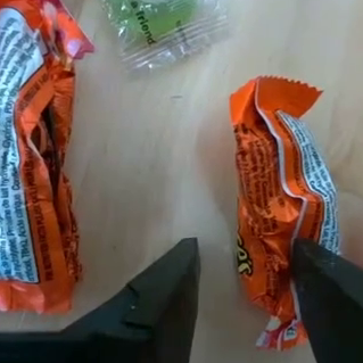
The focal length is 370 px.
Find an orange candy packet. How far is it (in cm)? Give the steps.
Position in the image: (285, 245)
Opposite edges: (279, 77), (292, 346)
Span in the image = √((292 − 279)² + (346 − 77)²) = 269 px
Physical span ≈ 7.9 cm
Distance = focal length × physical span / span in the image = 370 × 7.9 / 269 = 10.9 cm
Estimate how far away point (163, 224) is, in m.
0.109
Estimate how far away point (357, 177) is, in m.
0.126
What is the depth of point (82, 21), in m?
0.110
